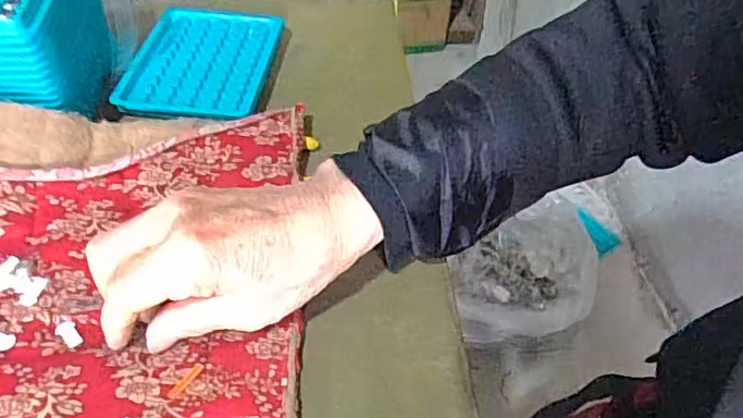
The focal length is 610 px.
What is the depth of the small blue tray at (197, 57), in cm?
44.3
